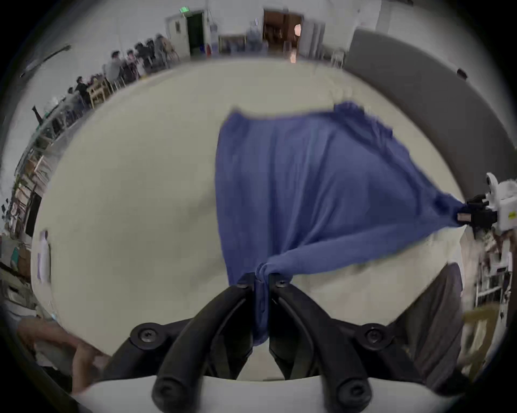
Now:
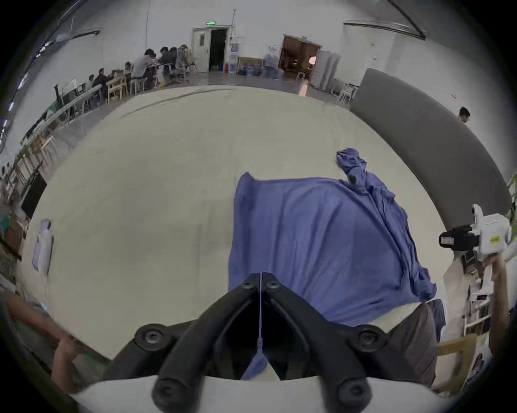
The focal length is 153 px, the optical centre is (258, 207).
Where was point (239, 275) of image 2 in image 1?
[235, 245]
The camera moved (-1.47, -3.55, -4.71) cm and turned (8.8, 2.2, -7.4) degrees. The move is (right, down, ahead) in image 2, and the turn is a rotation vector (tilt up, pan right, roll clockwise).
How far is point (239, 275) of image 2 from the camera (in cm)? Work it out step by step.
Same point in image 1: (235, 245)
Lens distortion: too large to triangulate
Estimated depth ~ 22.9 cm
